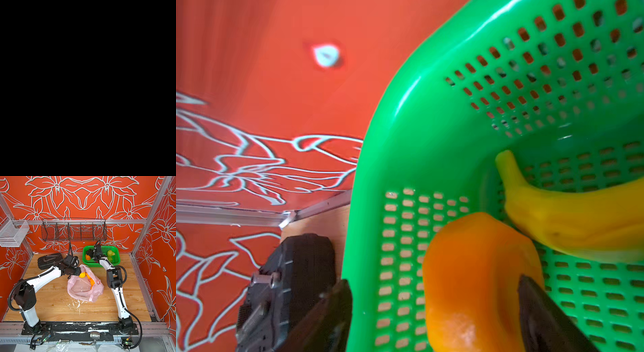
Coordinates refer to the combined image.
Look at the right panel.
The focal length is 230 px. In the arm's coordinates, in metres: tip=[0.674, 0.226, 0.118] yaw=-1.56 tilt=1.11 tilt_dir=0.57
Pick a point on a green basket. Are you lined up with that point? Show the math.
Green basket: at (435, 103)
Spot straight below the gripper: (467, 285)
Offset right in the image ~ -0.007 m
Offset up in the image ~ 0.094 m
Image right, in the arm's axes = (cos(yaw), sin(yaw)) = (cos(-1.56), sin(-1.56)) = (0.011, -1.000)
Image up, in the arm's axes = (-sin(yaw), cos(yaw)) = (1.000, 0.011)
Move = offset right * image right + offset up * image up = -0.007 * (0.011, -1.000) + 0.094 * (1.000, 0.011) = (0.094, 0.008) m
New position = tip + move = (0.674, 0.226) + (0.094, 0.008) = (0.768, 0.234) m
Length of the move = sqrt(0.094**2 + 0.008**2) = 0.094 m
Lined up (within 0.02 m)? 0.094 >= 0.02, so no
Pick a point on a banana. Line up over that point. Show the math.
Banana: at (611, 215)
Spot straight below the gripper: (467, 285)
Offset right in the image ~ 0.058 m
Offset up in the image ~ 0.026 m
Image right, in the arm's axes = (cos(yaw), sin(yaw)) = (cos(-1.56), sin(-1.56)) = (0.011, -1.000)
Image up, in the arm's axes = (-sin(yaw), cos(yaw)) = (1.000, 0.011)
Move = offset right * image right + offset up * image up = 0.058 * (0.011, -1.000) + 0.026 * (1.000, 0.011) = (0.027, -0.058) m
New position = tip + move = (0.674, 0.226) + (0.027, -0.058) = (0.701, 0.168) m
Length of the move = sqrt(0.027**2 + (-0.058)**2) = 0.064 m
Lined up before moving (within 0.02 m)? 0.064 >= 0.02, so no
